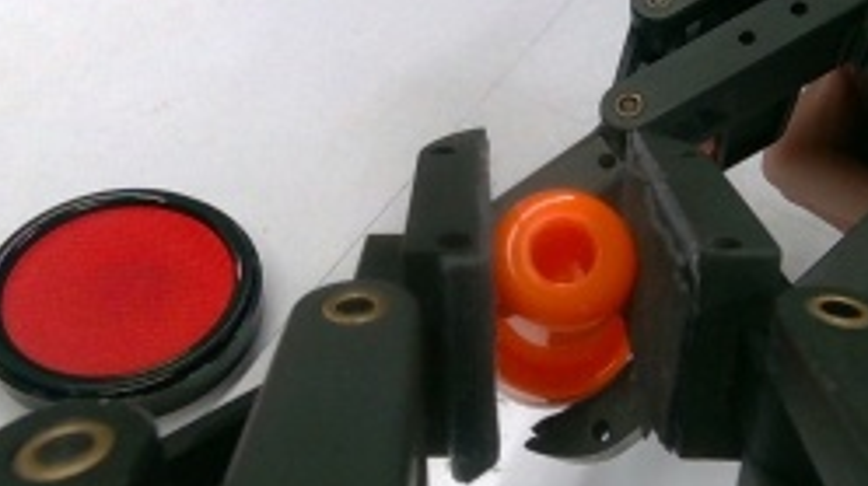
In the wrist camera image, does the orange plastic stamp need to be moved right or left to be at the red disc? Answer in JSON.

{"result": "left"}

If the fingers spread to 10 centimetres, is the red disc too wide for them? Answer in JSON.

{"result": false}

Suppose the red disc doesn't move. Would the orange plastic stamp have to travel farther from the camera or closer to the camera to reach it? Answer in JSON.

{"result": "farther"}

